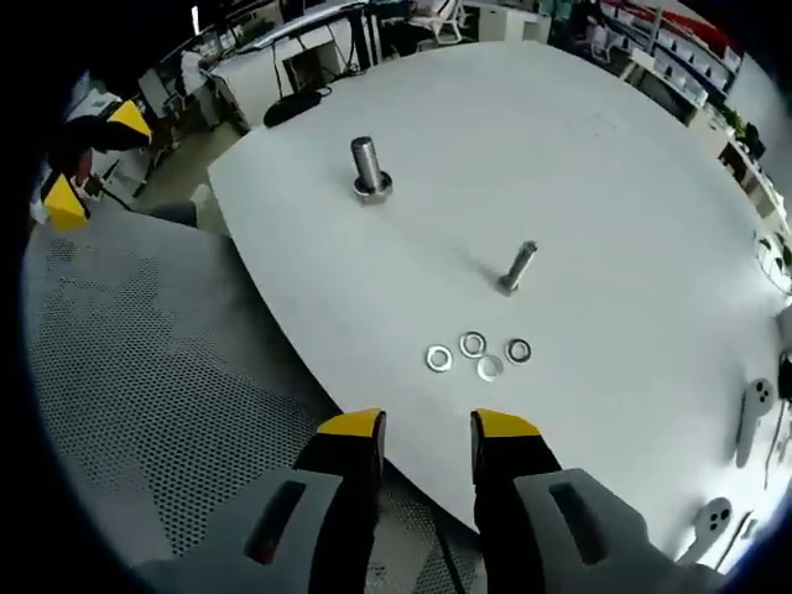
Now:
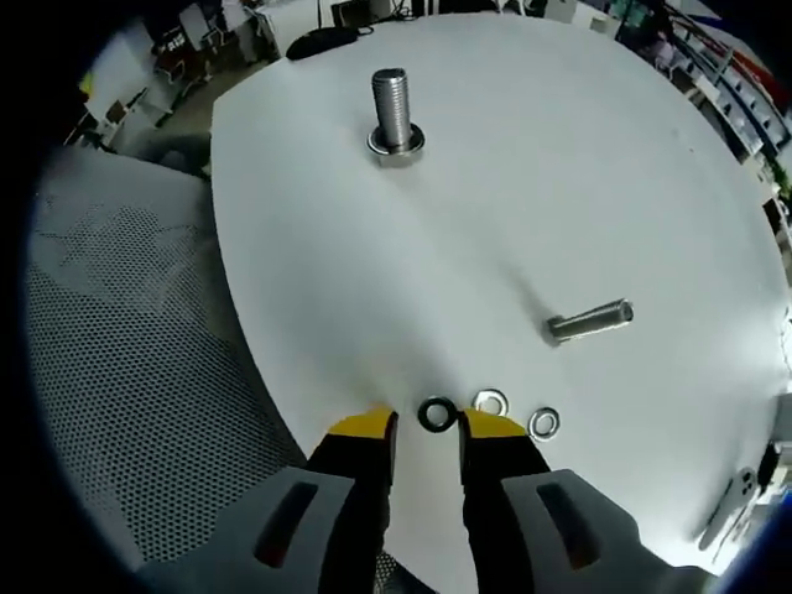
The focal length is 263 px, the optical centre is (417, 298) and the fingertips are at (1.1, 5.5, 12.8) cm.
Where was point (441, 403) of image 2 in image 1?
[439, 349]
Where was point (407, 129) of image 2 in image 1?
[379, 176]
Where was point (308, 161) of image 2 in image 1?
[309, 209]
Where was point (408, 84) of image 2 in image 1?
[375, 146]
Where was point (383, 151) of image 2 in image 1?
[364, 193]
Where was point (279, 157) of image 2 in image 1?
[283, 210]
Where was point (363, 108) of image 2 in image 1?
[341, 164]
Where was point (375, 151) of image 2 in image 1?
[359, 194]
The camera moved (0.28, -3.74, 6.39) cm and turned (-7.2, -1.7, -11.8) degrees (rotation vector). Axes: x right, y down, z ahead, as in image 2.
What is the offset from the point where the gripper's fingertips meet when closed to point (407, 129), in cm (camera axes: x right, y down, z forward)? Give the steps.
Match in image 1: (379, 176)
Lens distortion: too large to triangulate
Depth ≈ 13.6 cm
Right of the camera ≈ -0.6 cm
Down from the camera ≈ -10.3 cm
From the fingertips = (right, down, depth) - fingertips = (-0.6, -10.3, 13.6) - (1.1, 5.5, 12.8) = (-1.7, -15.8, 0.8) cm
Is that point where the fingertips would close? no
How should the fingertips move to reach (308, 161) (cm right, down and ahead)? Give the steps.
Match in image 1: (309, 209)
Lens distortion: too large to triangulate
Depth ≈ 16.6 cm
Right of the camera ≈ -8.2 cm
Down from the camera ≈ -10.3 cm
From the fingertips = (right, down, depth) - fingertips = (-8.2, -10.3, 16.6) - (1.1, 5.5, 12.8) = (-9.3, -15.8, 3.8) cm
Is that point where the fingertips would close? no
